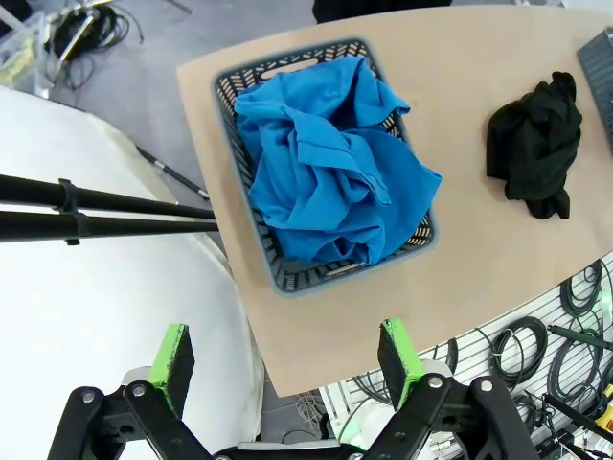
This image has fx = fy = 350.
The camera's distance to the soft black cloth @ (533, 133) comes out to 0.477 m.
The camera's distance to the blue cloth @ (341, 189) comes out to 0.384 m.
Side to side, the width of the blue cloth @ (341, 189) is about 0.200 m.
